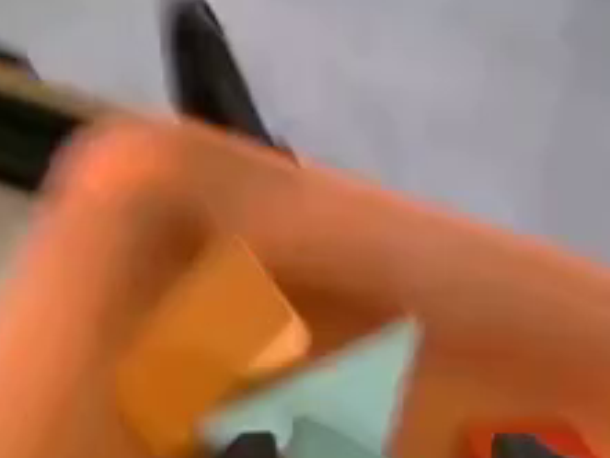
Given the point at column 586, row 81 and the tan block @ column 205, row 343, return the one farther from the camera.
the point at column 586, row 81
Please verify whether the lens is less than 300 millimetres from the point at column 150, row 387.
yep
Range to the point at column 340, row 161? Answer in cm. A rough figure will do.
128 centimetres
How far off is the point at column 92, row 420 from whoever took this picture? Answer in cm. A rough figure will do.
22 centimetres
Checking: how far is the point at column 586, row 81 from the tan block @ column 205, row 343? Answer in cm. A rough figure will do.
127 centimetres
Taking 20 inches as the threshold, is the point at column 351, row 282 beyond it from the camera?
nope
